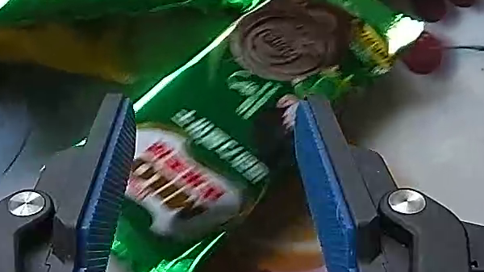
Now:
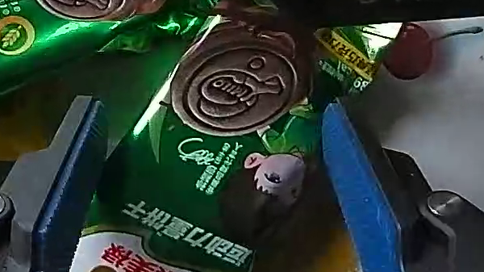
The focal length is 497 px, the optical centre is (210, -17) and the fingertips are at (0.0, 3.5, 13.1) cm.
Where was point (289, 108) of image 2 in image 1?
[321, 69]
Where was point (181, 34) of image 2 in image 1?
[240, 7]
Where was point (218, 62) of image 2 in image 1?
[273, 22]
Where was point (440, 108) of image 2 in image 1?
[441, 103]
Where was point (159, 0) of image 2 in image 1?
out of view
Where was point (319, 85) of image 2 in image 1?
[348, 59]
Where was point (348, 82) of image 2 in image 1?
[369, 66]
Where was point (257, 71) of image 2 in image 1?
[302, 36]
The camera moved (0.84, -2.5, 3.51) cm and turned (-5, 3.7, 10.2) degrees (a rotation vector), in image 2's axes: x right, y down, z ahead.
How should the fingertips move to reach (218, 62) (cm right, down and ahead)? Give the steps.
Match in image 1: (273, 22)
Lens distortion: small
Without the rotation = (273, 22) rotated by (5, -3.7, -10.2) degrees = (243, -30)
Parallax in y = -30 − 62 = -92 px
Pixels from centre = -30 − (-17) = -13 px
Depth = (focal length × move down − pixels from centre × move ahead) ÷ parallax = (497 × (-2.5) − (-13) × 3.51) ÷ (-92) = (-1242.5 − (-45.63)) ÷ (-92) = -1196.87 ÷ (-92) = 13.0 cm
Right of the camera = (x − centre x) × depth ÷ focal length = (218 − 210) × 13.0 ÷ 497 = 0.2 cm
Down from the camera = (y − centre y) × depth ÷ focal length = (62 − (-17)) × 13.0 ÷ 497 = 2.1 cm
From the fingertips = (right, down, depth) − fingertips = (0.2, 2.1, 13.0) − (0.0, 3.5, 13.1) = (0.2, -1.4, -0.1) cm
Between the fingers? maybe
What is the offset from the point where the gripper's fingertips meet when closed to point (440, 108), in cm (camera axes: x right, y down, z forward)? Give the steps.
Match in image 1: (441, 103)
Lens distortion: significant, but it mostly cancels in the depth
Without the rotation = (441, 103) rotated by (5, -3.7, -10.2) degrees = (413, 17)
Parallax in y = 17 − 108 = -91 px
Pixels from centre = 17 − (-17) = 34 px
Depth = (focal length × move down − pixels from centre × move ahead) ÷ parallax = (497 × (-2.5) − 34 × 3.51) ÷ (-91) = (-1242.5 − 119.34) ÷ (-91) = -1361.84 ÷ (-91) = 15.0 cm
Right of the camera ≈ 7.8 cm
Down from the camera ≈ 4.1 cm
From the fingertips = (right, down, depth) − fingertips = (7.8, 4.1, 15.0) − (0.0, 3.5, 13.1) = (7.8, 0.6, 1.9) cm
Between the fingers? no
